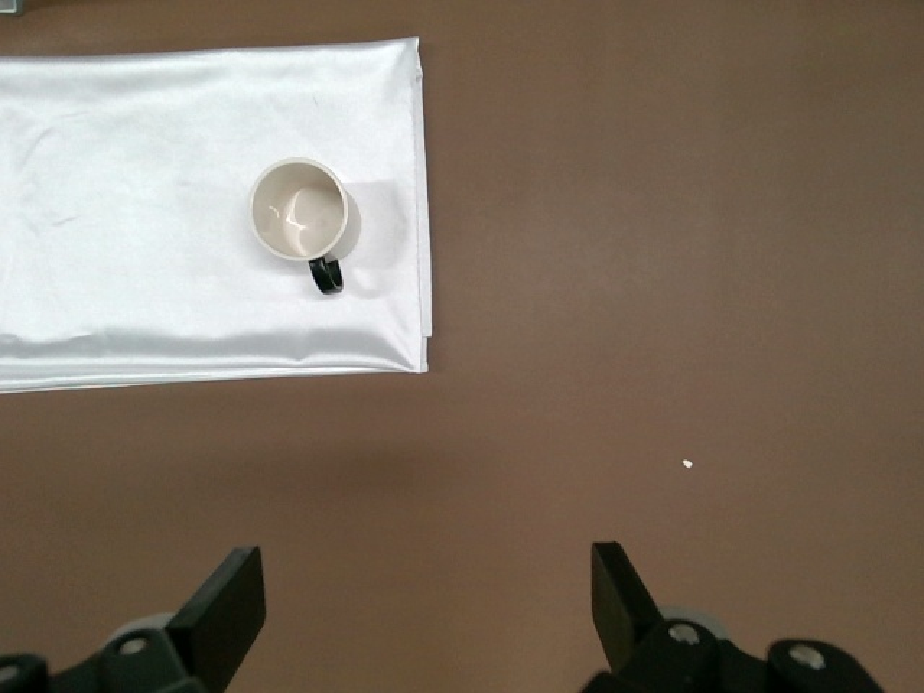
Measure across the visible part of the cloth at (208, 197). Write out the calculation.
True size ≈ 35.4 cm
Edge pixels: (202, 50), (217, 379)
Size in the image = √((217 − 202)² + (379 − 50)²) = 329 px
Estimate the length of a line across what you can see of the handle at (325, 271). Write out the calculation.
True size ≈ 4.0 cm
Edge pixels: (321, 257), (332, 293)
Size in the image = √((332 − 321)² + (293 − 257)²) = 38 px
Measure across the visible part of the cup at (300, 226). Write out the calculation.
True size ≈ 9.6 cm
Edge pixels: (253, 226), (345, 226)
Size in the image = 345 − 253 = 92 px
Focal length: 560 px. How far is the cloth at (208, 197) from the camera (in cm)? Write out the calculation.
Distance from the camera = focal length × true size ÷ size in the image = 560 × 35.4 ÷ 329 = 60.3 cm
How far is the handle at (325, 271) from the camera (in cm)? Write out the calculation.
Distance from the camera = focal length × true size ÷ size in the image = 560 × 4.0 ÷ 38 = 58.9 cm
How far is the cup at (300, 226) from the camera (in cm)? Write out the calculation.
Distance from the camera = focal length × true size ÷ size in the image = 560 × 9.6 ÷ 92 = 58.4 cm
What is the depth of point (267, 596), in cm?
62.1
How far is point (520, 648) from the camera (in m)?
0.617
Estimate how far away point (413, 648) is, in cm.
62.0
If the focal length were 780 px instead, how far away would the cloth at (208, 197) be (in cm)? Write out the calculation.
Distance from the camera = focal length × true size ÷ size in the image = 780 × 35.4 ÷ 329 = 83.9 cm
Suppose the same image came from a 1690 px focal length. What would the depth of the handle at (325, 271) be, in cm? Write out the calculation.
Distance from the camera = focal length × true size ÷ size in the image = 1690 × 4.0 ÷ 38 = 177.9 cm
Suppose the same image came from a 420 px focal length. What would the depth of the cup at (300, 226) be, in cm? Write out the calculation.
Distance from the camera = focal length × true size ÷ size in the image = 420 × 9.6 ÷ 92 = 43.8 cm
